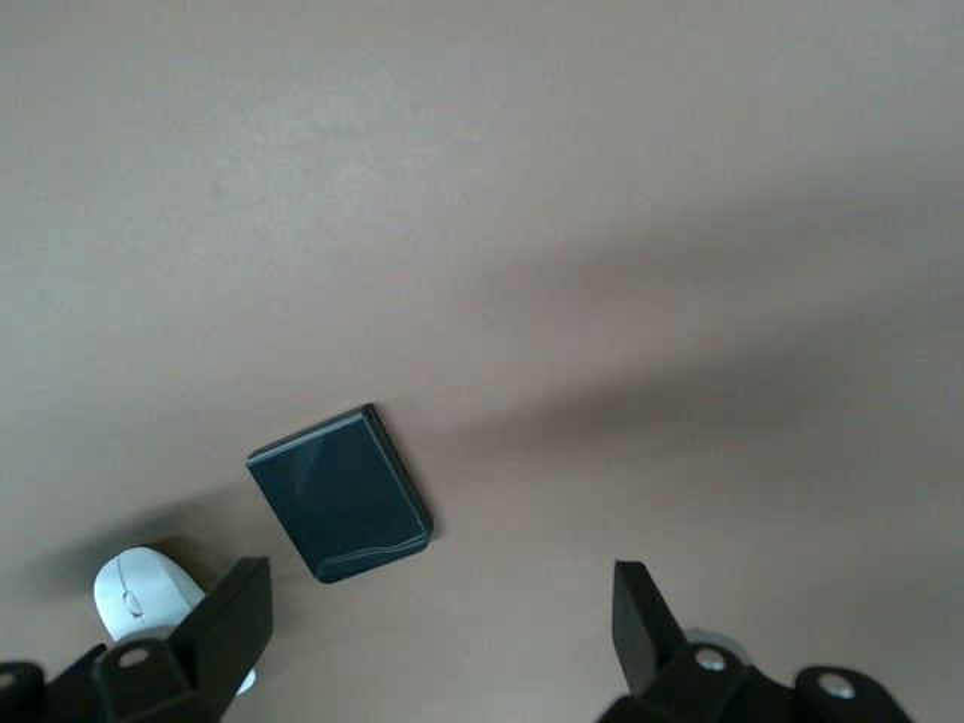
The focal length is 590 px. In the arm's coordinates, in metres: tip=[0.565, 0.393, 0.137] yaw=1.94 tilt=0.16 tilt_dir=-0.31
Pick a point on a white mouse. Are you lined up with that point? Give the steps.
White mouse: at (145, 594)
Going straight down, the gripper lands at: (490, 411)
Error right in the picture ≈ -0.188 m
Error up in the picture ≈ -0.098 m
Picture right, in the arm's axes = (cos(yaw), sin(yaw)) = (cos(1.94), sin(1.94)) = (-0.361, 0.933)
Picture up, in the arm's axes = (-sin(yaw), cos(yaw)) = (-0.933, -0.361)
Move = error right × picture right + error up × picture up = -0.188 × (-0.361, 0.933) + (-0.098) × (-0.933, -0.361) = (0.159, -0.140) m
Goal = tip + move = (0.565, 0.393) + (0.159, -0.140) = (0.724, 0.253) m
Distance to move = √(0.159² + (-0.140)²) = 0.212 m
Lined up (within 0.02 m)? 0.212 ≥ 0.02, so no
